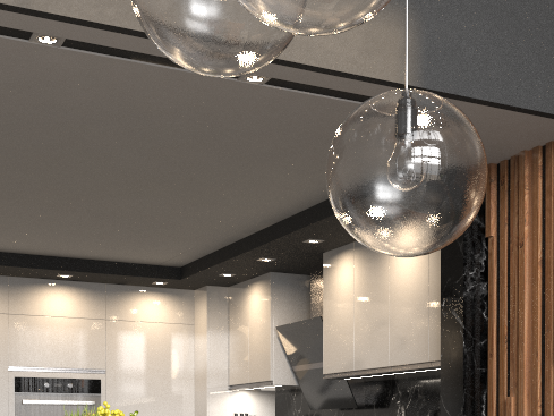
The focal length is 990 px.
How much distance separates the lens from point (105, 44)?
361 cm

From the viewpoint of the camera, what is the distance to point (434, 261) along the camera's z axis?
5.41m

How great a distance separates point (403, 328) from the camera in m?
5.62

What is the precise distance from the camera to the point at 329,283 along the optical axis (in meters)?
6.55

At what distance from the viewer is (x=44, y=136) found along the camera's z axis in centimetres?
465

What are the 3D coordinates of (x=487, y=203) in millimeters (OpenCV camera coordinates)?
(1015, -26, 4860)

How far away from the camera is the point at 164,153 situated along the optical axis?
4862 millimetres

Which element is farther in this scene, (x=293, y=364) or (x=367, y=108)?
(x=293, y=364)

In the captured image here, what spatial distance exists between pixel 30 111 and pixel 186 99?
677 mm

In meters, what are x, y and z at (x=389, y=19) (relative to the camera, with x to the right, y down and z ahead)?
(0.42, -0.67, 3.91)

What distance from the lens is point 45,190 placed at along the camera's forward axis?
18.4 ft

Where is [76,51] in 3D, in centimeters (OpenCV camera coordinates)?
(-67, -51, 368)

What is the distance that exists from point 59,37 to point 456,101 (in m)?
1.50

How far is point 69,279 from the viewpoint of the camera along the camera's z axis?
7.95 metres

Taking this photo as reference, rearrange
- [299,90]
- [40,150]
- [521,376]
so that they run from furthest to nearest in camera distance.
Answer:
[40,150], [521,376], [299,90]

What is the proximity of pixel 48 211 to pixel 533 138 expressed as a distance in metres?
2.96

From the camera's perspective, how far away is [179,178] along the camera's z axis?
5296 mm

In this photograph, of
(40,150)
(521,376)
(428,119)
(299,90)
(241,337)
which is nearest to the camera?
(428,119)

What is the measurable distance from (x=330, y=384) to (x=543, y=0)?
339 centimetres

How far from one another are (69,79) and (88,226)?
8.64ft

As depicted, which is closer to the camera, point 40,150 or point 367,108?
point 367,108

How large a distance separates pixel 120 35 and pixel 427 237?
2293 mm

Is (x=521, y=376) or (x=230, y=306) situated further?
(x=230, y=306)
